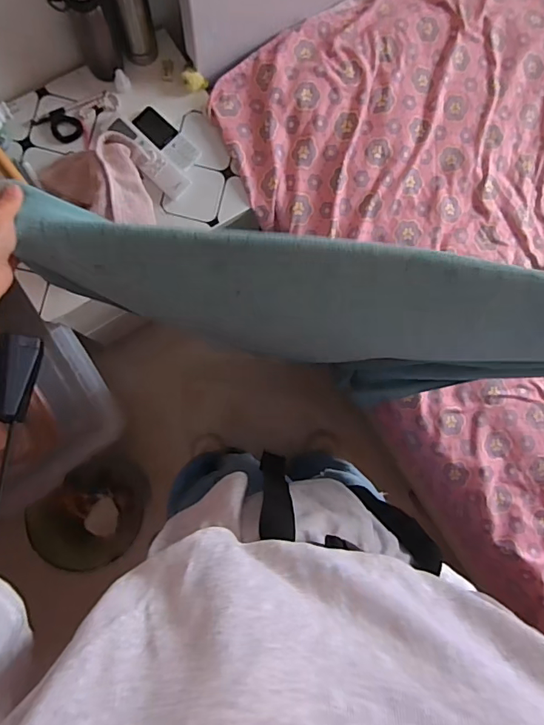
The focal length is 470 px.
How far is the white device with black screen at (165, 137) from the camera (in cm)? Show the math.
Edge pixels: (139, 113), (193, 163)
Actual size ≈ 13.7 cm
Size in the image = √((193 - 139)² + (163 - 113)²) = 74 px
Depth = focal length · actual size / size in the image = 470 · 13.7 / 74 = 87.0 cm
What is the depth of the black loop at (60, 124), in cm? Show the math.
Edge pixels: (45, 115), (80, 138)
Actual size ≈ 7.5 cm
Size in the image = √((80 - 45)² + (138 - 115)²) = 42 px
Depth = focal length · actual size / size in the image = 470 · 7.5 / 42 = 83.9 cm
